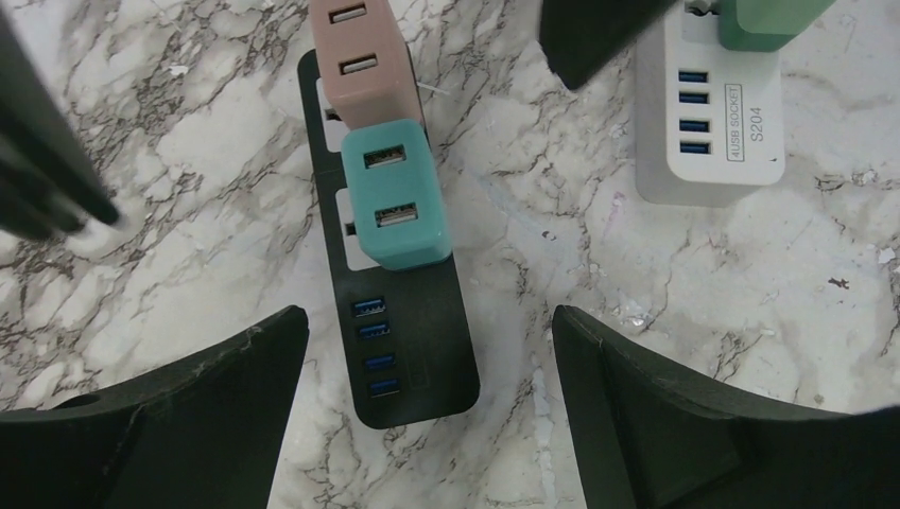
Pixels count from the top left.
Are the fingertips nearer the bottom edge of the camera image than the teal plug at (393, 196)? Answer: Yes.
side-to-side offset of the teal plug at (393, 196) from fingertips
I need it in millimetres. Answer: My estimate is 10 millimetres to the left.
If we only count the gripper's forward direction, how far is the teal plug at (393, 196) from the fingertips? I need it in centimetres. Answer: 1.9 centimetres more.
